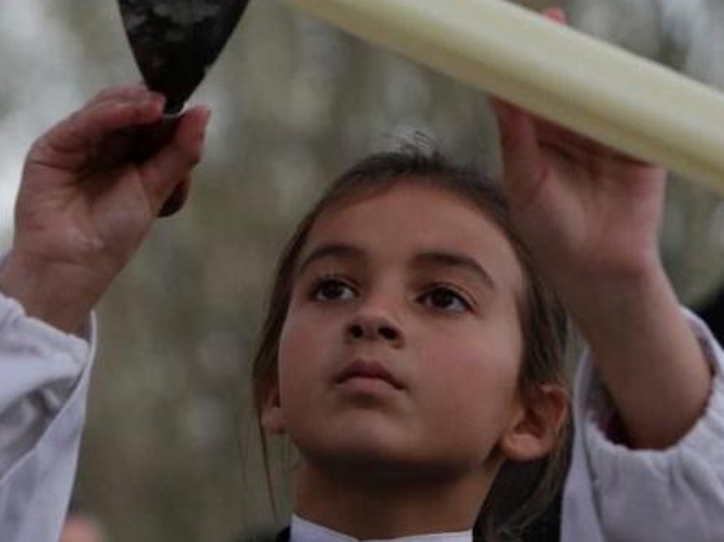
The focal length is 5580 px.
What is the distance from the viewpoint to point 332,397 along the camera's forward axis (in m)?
5.41

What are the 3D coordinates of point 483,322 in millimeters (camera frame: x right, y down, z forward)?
(123, 52, 5645)

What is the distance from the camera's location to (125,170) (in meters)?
5.29

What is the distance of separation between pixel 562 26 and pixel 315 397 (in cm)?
164

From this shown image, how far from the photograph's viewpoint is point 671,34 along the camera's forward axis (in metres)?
31.1

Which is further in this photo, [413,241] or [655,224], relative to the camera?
[413,241]

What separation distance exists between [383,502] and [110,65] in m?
50.8

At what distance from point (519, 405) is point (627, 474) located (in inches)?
43.3

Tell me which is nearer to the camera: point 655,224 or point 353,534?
point 655,224

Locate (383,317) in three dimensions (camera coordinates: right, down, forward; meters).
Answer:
(0.02, 0.05, 5.45)

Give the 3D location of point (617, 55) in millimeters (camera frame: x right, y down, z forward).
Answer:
(173, -146, 3780)

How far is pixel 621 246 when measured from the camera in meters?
4.63

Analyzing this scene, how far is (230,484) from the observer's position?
6575cm

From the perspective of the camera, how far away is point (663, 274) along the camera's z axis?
4.71 m

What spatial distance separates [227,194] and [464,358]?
165ft

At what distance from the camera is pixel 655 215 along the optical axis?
15.4ft

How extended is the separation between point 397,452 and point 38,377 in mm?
549

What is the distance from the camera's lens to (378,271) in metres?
5.62

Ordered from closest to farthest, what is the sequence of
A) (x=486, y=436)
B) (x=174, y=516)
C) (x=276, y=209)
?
(x=486, y=436), (x=276, y=209), (x=174, y=516)

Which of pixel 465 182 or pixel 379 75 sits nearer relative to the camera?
pixel 465 182

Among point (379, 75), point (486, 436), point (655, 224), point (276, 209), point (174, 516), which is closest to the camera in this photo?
point (655, 224)

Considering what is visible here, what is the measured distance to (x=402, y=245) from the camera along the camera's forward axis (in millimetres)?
5668

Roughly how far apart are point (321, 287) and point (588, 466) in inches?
35.6
